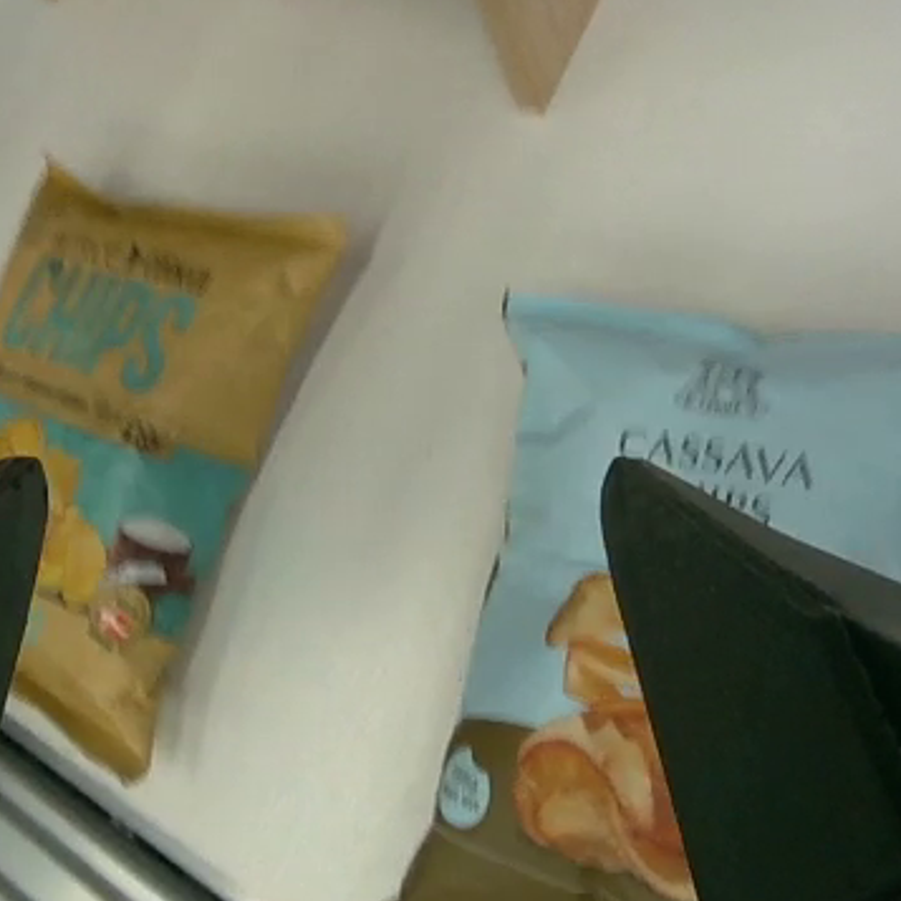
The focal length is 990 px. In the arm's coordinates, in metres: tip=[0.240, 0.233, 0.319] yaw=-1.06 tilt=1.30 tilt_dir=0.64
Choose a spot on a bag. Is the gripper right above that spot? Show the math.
Bag: pixel (145, 326)
Where the gripper would land: (592, 642)
Offset right in the image: about -0.199 m
Offset up in the image: about 0.157 m
Image right, in the arm's axes = (cos(yaw), sin(yaw)) = (cos(-1.06), sin(-1.06)) = (0.489, -0.872)
Image up, in the arm's axes = (-sin(yaw), cos(yaw)) = (0.872, 0.489)
Move = offset right * image right + offset up * image up = -0.199 * (0.489, -0.872) + 0.157 * (0.872, 0.489) = (0.040, 0.250) m
New position = tip + move = (0.240, 0.233) + (0.040, 0.250) = (0.280, 0.483) m
Length of the move = sqrt(0.040^2 + 0.250^2) = 0.253 m
Lined up (within 0.02 m)? 0.253 >= 0.02, so no
